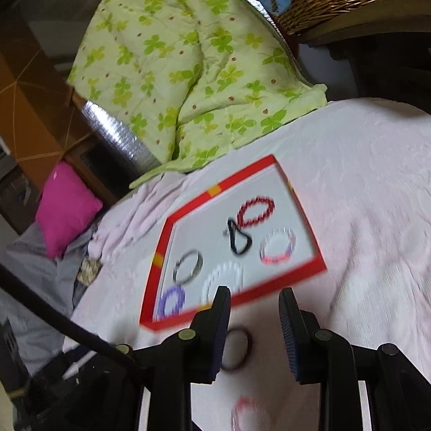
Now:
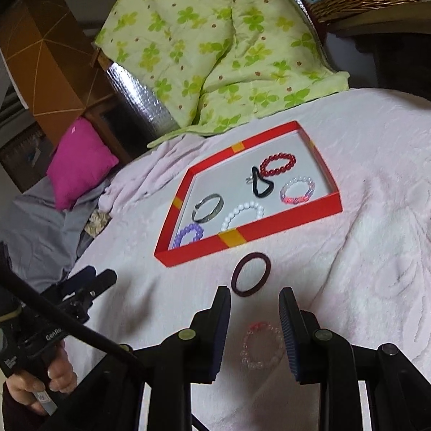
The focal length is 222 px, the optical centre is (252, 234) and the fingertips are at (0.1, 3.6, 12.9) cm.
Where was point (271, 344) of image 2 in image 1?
[258, 420]
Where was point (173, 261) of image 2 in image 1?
[159, 327]
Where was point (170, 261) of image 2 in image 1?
[156, 326]
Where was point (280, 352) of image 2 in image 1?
[267, 426]
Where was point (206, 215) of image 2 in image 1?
[186, 276]
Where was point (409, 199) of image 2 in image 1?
[403, 247]
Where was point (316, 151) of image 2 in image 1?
[295, 194]
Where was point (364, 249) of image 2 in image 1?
[351, 320]
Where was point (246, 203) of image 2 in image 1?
[224, 263]
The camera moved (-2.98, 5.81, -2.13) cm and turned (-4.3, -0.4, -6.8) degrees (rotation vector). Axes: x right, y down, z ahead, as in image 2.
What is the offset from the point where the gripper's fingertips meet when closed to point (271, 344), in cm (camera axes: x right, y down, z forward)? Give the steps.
Match in image 1: (258, 420)
Lens distortion: too large to triangulate
Depth ≈ 18.3 cm
Right of the camera ≈ 1.8 cm
Down from the camera ≈ 9.9 cm
Offset = (right, down, depth) − fingertips = (1.8, 9.9, 18.3) − (0.1, 3.6, 12.9) = (1.7, 6.3, 5.4) cm
Between the fingers? no
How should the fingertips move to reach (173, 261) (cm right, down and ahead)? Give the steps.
Match in image 1: (159, 327)
Lens distortion: too large to triangulate
Depth ≈ 31.0 cm
Right of the camera ≈ -11.5 cm
Down from the camera ≈ 4.0 cm
Offset = (right, down, depth) − fingertips = (-11.5, 4.0, 31.0) − (0.1, 3.6, 12.9) = (-11.6, 0.4, 18.1) cm
Between the fingers? no
